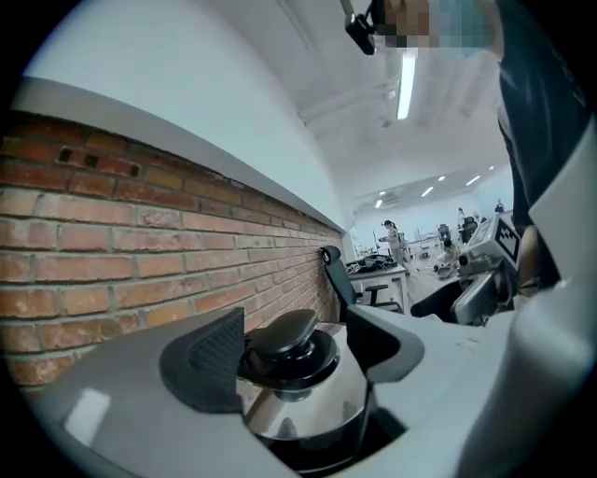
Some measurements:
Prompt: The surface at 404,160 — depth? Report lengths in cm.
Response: ~208.7 centimetres

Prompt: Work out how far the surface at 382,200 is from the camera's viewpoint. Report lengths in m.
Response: ~4.240 metres

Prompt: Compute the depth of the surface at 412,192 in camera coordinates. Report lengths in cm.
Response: ~365.2 centimetres

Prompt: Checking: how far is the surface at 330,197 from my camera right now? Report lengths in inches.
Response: ~68.7 inches

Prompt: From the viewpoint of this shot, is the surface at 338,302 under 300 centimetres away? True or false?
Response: true

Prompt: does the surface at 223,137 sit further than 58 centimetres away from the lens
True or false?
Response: false

